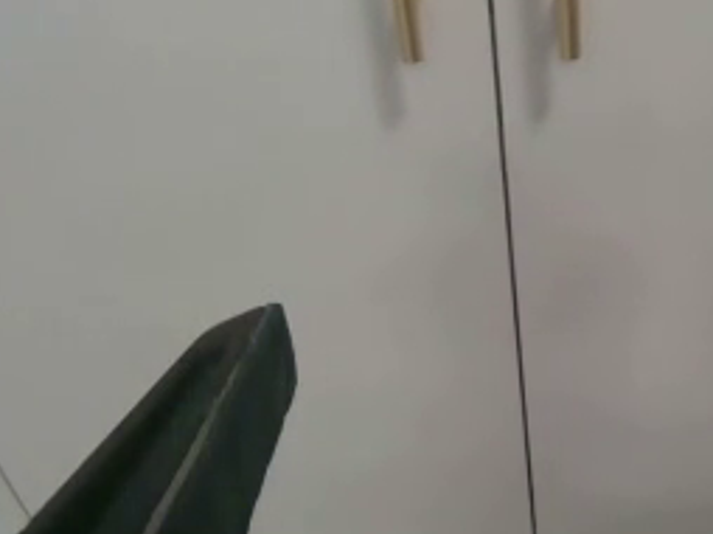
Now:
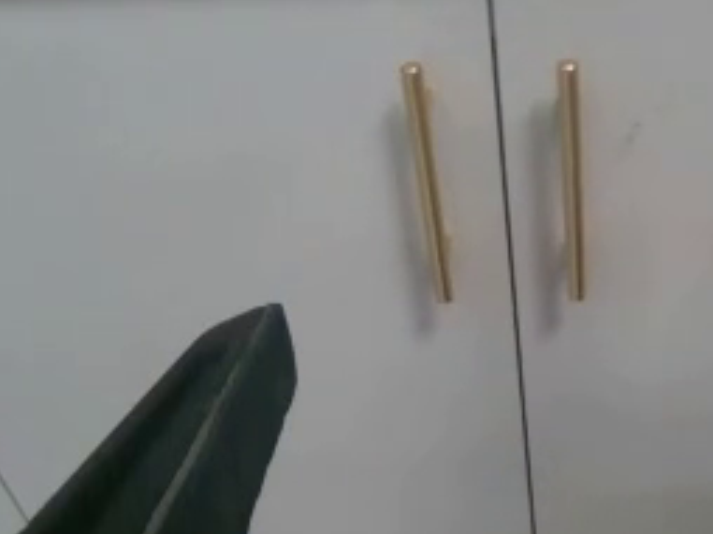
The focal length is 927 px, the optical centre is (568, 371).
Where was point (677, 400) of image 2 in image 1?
[687, 216]
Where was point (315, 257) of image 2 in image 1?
[261, 13]
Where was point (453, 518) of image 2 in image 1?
[430, 372]
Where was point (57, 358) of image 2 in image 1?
out of view
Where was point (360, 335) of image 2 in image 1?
[317, 124]
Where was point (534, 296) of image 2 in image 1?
[520, 71]
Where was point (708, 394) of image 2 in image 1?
out of view
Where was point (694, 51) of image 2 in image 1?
out of view
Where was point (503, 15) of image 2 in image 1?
out of view
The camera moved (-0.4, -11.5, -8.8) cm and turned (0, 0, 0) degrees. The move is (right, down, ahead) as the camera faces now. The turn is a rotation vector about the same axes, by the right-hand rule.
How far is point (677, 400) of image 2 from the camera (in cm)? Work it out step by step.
In image 1: (687, 216)
Lens distortion: small
With the camera's turn undone = (687, 216) rotated by (0, 0, 0) degrees = (687, 216)
Shift in y = 216 - 400 = -184 px
Pixels from centre = 216 - 371 = -155 px
Depth = (focal length * move down - pixels from centre * move ahead) / shift = (927 * (-11.5) - (-155) * (-8.8)) / (-184) = (-10660.5 - 1364) / (-184) = -12024.5 / (-184) = 65.4 cm
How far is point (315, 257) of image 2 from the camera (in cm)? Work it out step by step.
In image 1: (261, 13)
Lens distortion: small
With the camera's turn undone = (261, 13) rotated by (0, 0, 0) degrees = (261, 13)
Shift in y = 13 - 257 = -244 px
Pixels from centre = 13 - 371 = -358 px
Depth = (focal length * move down - pixels from centre * move ahead) / shift = (927 * (-11.5) - (-358) * (-8.8)) / (-244) = (-10660.5 - 3150.4) / (-244) = -13810.9 / (-244) = 56.6 cm
